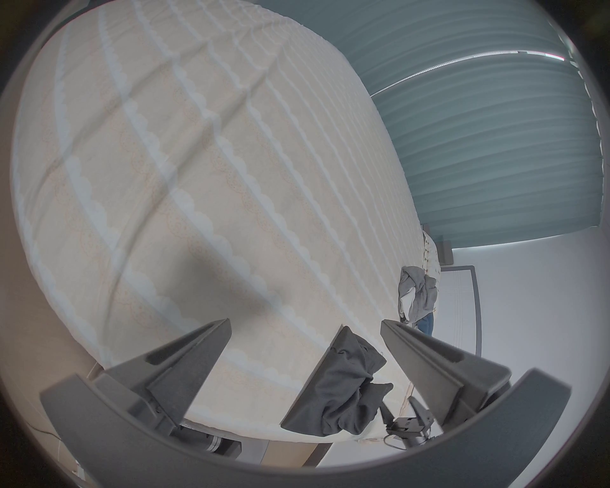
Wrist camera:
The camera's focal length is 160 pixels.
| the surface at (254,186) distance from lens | 18 centimeters |
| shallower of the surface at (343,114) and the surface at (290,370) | the surface at (290,370) |
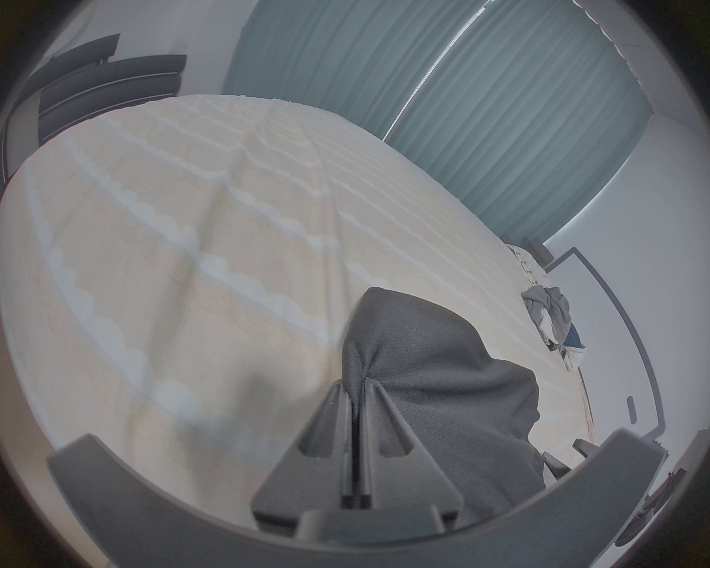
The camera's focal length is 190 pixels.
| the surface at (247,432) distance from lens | 7 centimeters |
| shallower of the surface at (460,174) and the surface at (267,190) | the surface at (267,190) |
